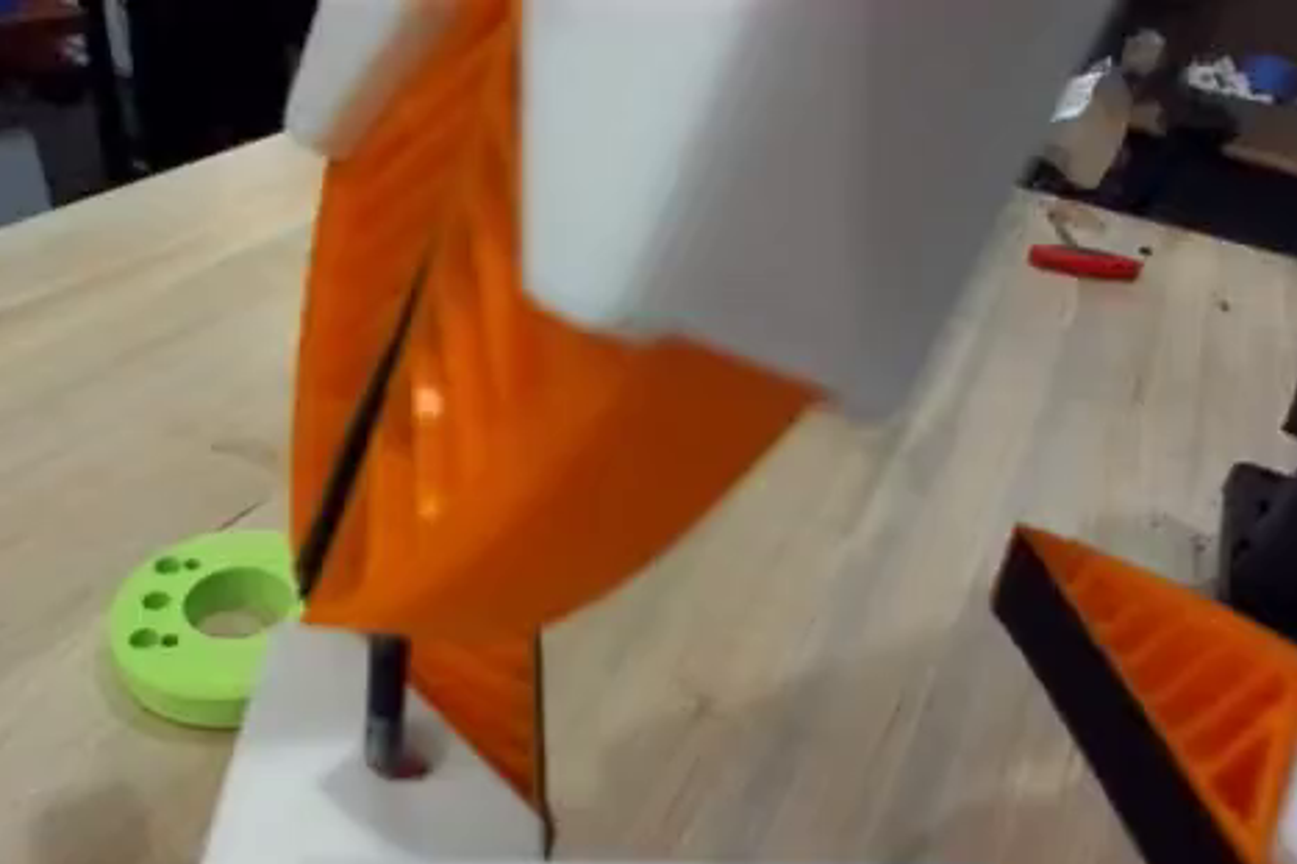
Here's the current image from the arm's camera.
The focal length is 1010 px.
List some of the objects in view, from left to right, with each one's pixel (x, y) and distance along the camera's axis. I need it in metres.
1. lime green plastic ring: [187, 629]; 0.357 m
2. red handled tool: [1070, 256]; 0.740 m

